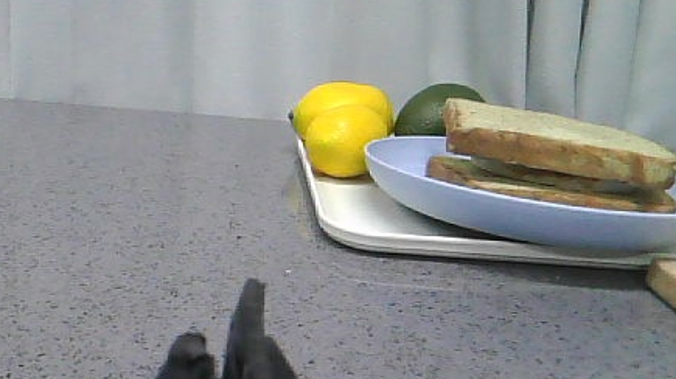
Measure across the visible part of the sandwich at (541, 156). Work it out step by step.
Actual size ≈ 13.6 cm
Edge pixels: (447, 140), (675, 180)
Size in pixels = √((675 − 447)² + (180 − 140)²) = 231 px
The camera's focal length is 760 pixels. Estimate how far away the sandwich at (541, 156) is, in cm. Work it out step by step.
Distance = focal length × actual size ÷ size in pixels = 760 × 13.6 ÷ 231 = 44.7 cm
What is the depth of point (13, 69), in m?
0.77
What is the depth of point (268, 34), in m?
0.76
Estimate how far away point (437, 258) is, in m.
0.45
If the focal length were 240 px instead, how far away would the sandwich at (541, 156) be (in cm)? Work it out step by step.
Distance = focal length × actual size ÷ size in pixels = 240 × 13.6 ÷ 231 = 14.1 cm
